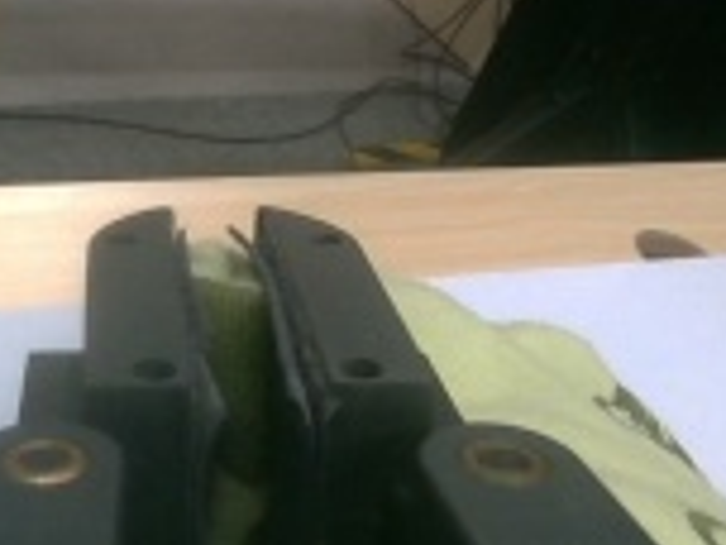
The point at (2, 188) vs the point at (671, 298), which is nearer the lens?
The point at (2, 188).
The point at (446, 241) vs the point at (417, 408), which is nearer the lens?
The point at (417, 408).
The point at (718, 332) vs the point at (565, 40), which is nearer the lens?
The point at (718, 332).
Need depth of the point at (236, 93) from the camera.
1.888 m.
